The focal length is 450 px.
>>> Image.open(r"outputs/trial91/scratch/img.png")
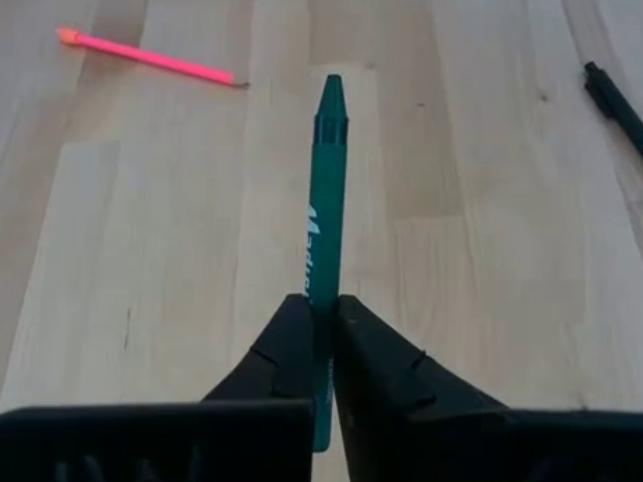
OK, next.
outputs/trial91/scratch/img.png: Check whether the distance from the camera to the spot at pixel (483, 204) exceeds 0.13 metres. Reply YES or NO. YES
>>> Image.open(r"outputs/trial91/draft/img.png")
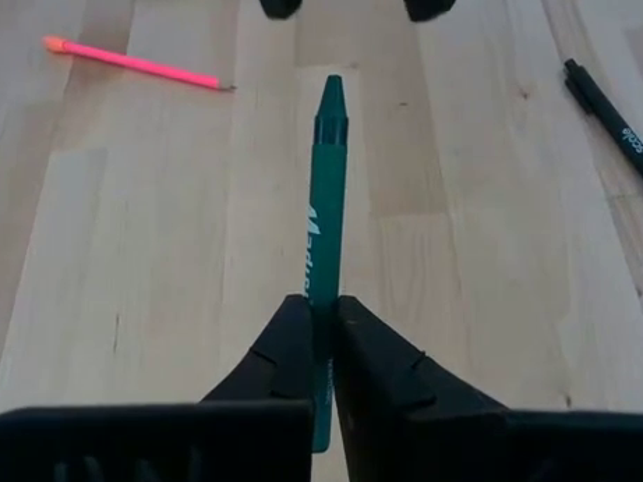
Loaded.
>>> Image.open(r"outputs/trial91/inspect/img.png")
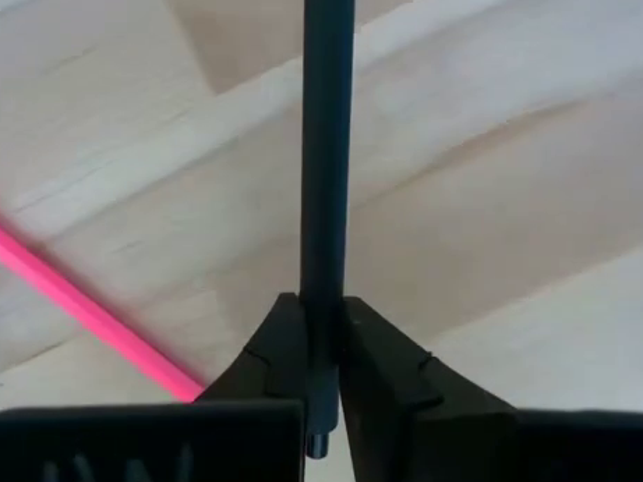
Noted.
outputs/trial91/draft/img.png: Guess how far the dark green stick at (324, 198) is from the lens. about 0.105 metres
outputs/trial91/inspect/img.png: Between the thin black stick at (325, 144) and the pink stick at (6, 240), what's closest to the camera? the thin black stick
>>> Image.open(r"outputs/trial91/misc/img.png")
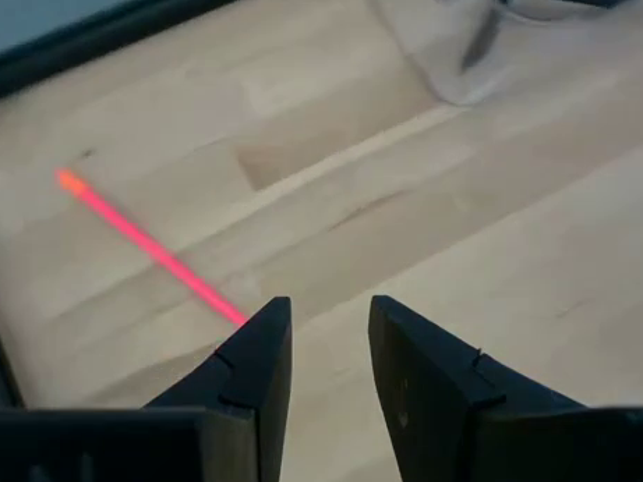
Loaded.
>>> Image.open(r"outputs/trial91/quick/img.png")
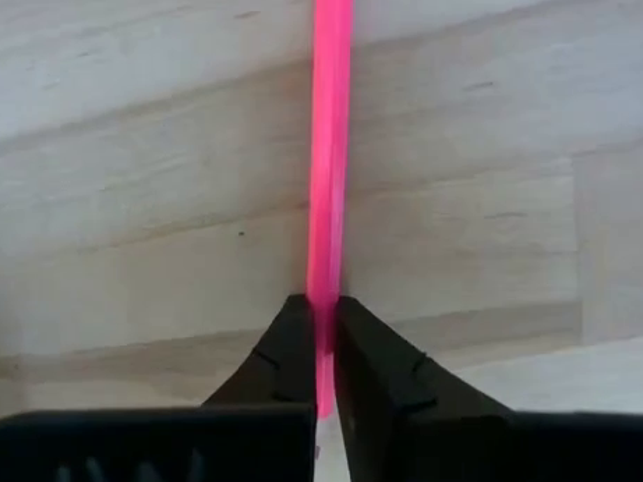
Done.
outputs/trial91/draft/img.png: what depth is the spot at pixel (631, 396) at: about 0.244 metres
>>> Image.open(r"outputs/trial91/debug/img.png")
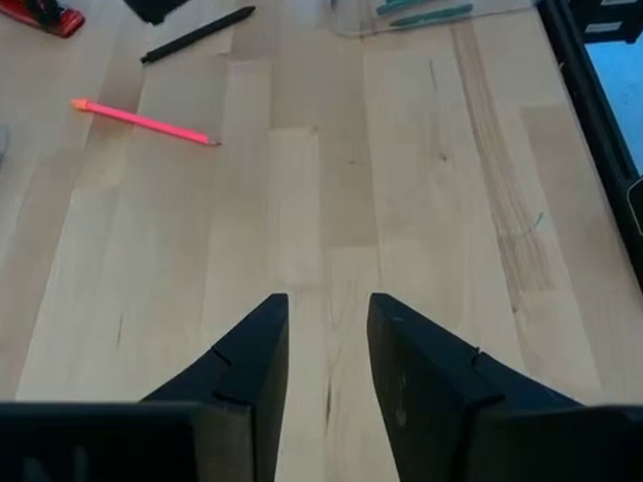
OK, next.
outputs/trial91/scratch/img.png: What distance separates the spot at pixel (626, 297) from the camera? about 0.264 metres
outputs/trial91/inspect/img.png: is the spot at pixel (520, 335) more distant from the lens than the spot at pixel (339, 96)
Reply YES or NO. YES
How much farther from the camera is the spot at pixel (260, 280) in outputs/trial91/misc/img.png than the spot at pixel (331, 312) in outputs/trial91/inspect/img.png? 0.201 metres
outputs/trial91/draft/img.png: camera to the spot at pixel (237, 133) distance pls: about 0.326 metres
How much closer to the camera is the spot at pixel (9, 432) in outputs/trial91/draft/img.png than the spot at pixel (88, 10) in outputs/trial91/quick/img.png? 0.054 metres
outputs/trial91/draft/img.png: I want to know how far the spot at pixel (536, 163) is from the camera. about 0.302 metres
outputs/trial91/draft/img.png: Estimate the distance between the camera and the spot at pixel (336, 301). about 0.102 metres
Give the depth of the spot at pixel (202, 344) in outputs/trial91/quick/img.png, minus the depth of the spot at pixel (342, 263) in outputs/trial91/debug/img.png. -0.260 metres
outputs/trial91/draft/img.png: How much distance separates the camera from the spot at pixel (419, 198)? about 0.297 metres
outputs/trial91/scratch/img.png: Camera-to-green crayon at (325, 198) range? about 0.104 metres
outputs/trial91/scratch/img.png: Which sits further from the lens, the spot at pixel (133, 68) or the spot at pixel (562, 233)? the spot at pixel (133, 68)
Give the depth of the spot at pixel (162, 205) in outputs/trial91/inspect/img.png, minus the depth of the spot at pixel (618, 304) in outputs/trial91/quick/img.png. 0.021 metres
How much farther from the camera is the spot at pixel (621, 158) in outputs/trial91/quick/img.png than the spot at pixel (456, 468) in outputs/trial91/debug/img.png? 0.035 metres
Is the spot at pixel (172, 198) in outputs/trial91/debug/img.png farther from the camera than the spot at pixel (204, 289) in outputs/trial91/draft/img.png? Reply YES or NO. YES
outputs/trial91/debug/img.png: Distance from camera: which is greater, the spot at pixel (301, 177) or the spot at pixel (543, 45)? the spot at pixel (543, 45)
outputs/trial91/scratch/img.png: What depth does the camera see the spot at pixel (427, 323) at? about 0.263 metres
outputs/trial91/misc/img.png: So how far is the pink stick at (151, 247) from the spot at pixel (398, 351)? about 0.246 metres
